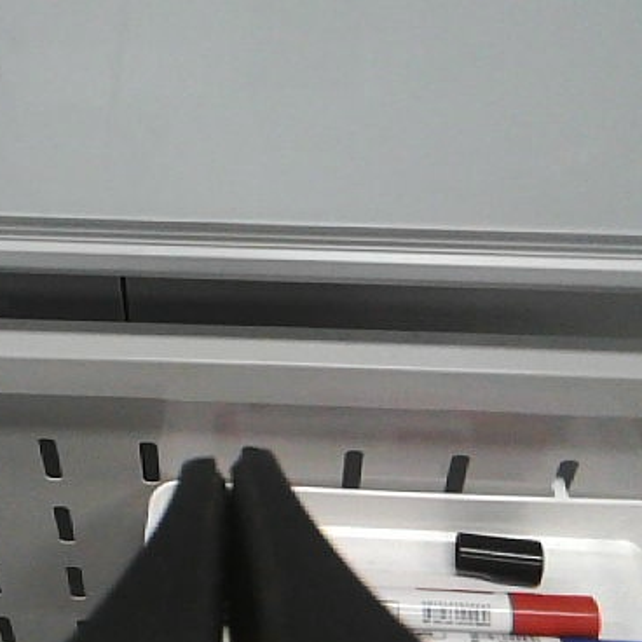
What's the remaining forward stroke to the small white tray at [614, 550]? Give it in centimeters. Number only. 18.1
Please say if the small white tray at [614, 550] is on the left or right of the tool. right
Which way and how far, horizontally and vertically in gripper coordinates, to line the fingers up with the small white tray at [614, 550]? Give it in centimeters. right 15.3; down 14.6
